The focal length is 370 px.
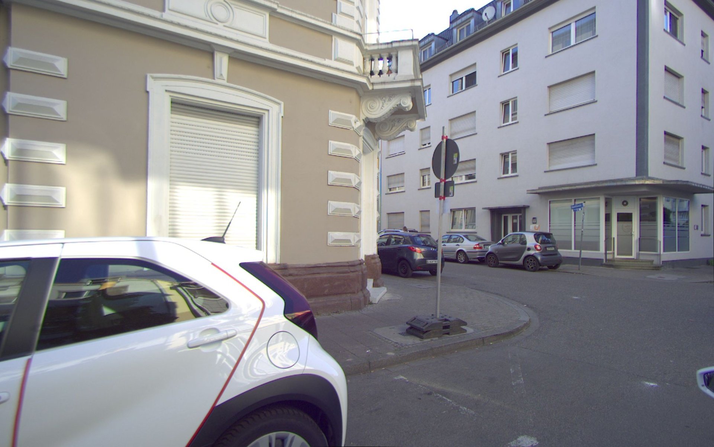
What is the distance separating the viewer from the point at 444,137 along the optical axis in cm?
549

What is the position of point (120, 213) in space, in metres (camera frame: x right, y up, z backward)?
(-3.31, 0.17, -5.06)

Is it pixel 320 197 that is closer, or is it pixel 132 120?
pixel 132 120

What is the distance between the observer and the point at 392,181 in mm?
28169

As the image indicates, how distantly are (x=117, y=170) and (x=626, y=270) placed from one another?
53.9 ft

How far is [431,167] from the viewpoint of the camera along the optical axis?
570 cm

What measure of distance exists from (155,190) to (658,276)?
1505cm

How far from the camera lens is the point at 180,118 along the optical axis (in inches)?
225

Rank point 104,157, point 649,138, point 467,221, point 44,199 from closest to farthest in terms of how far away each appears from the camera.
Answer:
point 44,199 < point 104,157 < point 649,138 < point 467,221

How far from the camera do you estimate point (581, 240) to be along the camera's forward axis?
1654cm

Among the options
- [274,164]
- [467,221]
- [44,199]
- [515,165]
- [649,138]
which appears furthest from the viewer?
[467,221]

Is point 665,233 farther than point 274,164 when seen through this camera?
Yes

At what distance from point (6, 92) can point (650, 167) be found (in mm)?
19528

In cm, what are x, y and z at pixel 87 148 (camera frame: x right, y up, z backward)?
(-360, 99, -484)

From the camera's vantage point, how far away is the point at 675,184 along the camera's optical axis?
622 inches

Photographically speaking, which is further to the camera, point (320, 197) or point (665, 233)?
point (665, 233)

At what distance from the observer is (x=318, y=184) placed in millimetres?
6663

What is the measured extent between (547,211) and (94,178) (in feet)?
60.0

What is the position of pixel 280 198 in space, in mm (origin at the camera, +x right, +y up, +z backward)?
(-1359, 453, -6285)

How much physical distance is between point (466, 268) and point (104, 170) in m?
11.9

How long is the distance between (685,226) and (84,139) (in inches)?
894

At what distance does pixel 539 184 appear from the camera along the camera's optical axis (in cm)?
1817

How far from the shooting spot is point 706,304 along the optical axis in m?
7.60
